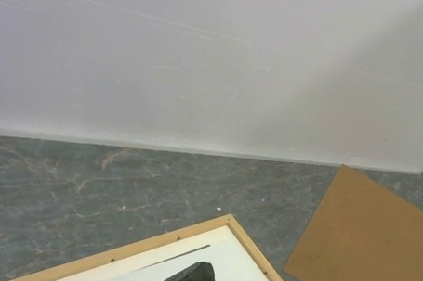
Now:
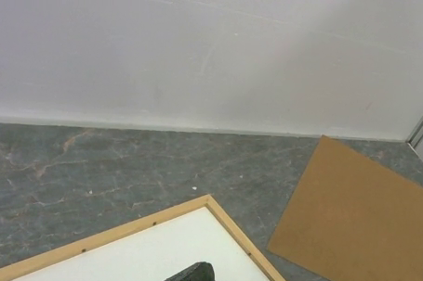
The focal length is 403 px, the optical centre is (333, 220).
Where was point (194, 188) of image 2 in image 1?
[219, 209]
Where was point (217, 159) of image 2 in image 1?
[241, 182]
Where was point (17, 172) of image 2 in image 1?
[59, 186]
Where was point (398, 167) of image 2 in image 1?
[413, 198]
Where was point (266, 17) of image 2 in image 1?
[296, 53]
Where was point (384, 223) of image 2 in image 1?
[398, 251]
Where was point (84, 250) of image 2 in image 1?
[112, 260]
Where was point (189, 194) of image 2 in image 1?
[213, 214]
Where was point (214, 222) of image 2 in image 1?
[234, 240]
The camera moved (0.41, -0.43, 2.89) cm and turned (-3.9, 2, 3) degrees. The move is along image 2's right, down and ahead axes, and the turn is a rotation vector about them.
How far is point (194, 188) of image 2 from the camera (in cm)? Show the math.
Same point in image 1: (219, 209)
Lens distortion: small
Corrected for the turn = (219, 209) rotated by (3.9, -2, -3) degrees = (202, 188)
Shift in x = 202 − 194 = 8 px, too small to triangulate
Estimated depth ≈ 69.6 cm
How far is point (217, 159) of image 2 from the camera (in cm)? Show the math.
Same point in image 1: (241, 182)
Lens distortion: small
Corrected for the turn = (241, 182) rotated by (3.9, -2, -3) degrees = (223, 159)
Shift in x = 223 − 217 = 6 px, too small to triangulate
Estimated depth ≈ 76.5 cm
